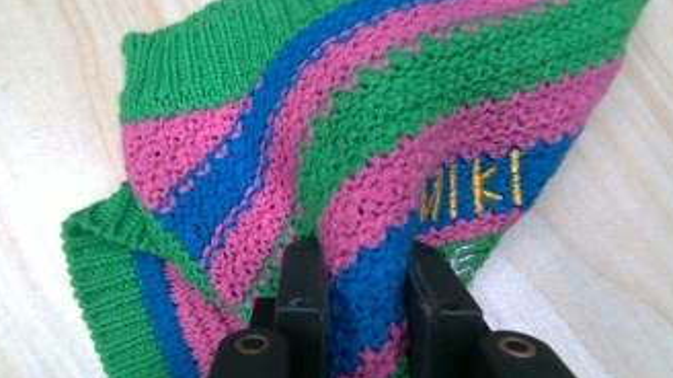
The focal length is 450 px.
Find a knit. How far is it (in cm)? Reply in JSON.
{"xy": [358, 122], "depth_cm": 8.5}
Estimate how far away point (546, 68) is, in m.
0.09
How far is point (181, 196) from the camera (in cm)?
9.8
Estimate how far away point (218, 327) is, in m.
0.10
